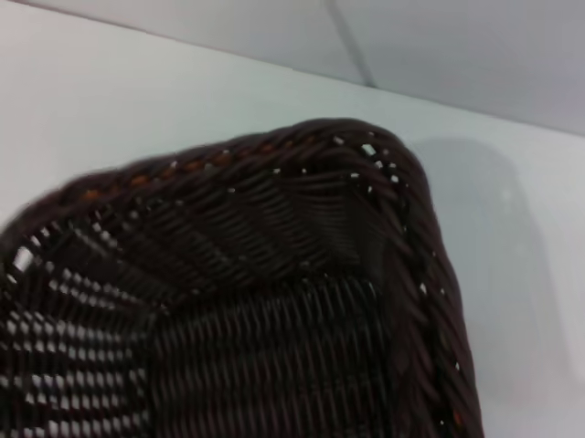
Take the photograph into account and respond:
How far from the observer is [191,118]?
391 mm

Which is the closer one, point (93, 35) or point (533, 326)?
point (533, 326)

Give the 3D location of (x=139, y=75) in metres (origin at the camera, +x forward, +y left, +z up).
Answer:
(0.424, 0.121, 0.111)

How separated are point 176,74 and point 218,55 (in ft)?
0.114

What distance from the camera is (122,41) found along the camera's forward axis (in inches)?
17.32

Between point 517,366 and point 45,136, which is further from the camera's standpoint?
point 45,136

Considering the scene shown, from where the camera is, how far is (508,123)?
0.335m

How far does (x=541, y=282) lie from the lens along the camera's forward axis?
29.5 cm

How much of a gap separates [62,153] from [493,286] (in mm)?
320

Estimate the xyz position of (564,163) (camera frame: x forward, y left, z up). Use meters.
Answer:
(0.313, -0.149, 0.032)

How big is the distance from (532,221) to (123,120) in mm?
288

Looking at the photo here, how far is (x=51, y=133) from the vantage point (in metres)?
0.437

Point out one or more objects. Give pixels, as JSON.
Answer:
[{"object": "basket", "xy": [275, 302]}]

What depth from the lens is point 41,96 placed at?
45.6 cm

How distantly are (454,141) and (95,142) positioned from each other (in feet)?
0.842

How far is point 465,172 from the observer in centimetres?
32.9

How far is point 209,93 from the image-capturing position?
39.6 cm
